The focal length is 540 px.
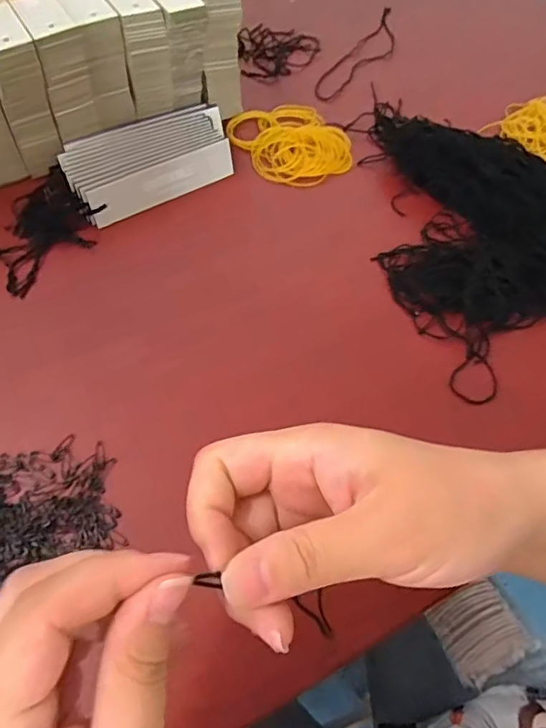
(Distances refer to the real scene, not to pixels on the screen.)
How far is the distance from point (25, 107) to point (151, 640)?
407 mm

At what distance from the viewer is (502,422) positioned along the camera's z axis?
421 mm

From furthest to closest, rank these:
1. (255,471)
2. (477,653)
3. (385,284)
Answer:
(477,653)
(385,284)
(255,471)

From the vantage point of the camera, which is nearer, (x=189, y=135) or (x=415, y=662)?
(x=189, y=135)

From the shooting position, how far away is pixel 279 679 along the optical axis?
310 mm

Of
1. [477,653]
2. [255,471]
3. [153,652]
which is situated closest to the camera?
[153,652]

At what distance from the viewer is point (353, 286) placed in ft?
1.41

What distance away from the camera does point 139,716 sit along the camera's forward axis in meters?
0.15

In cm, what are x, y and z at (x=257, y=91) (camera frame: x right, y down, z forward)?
(-1.6, -28.0, 55.7)

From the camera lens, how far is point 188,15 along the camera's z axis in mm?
421

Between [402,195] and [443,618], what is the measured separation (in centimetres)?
38.7

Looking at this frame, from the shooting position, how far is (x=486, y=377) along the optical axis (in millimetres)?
372

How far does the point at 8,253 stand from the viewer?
411 mm

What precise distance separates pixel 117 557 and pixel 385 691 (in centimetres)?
47.2

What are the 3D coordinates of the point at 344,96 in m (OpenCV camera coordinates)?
(0.071, -0.267, 0.541)

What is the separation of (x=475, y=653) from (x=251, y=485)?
1.309 ft

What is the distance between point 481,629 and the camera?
0.50m

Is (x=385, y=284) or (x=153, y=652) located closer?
(x=153, y=652)

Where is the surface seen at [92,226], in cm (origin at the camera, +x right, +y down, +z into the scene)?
(-14.3, -10.8, 42.8)

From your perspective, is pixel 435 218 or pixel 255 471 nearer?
pixel 255 471

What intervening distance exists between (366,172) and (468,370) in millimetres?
214

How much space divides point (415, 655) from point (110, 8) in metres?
0.61

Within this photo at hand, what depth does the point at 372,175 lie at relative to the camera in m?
0.48
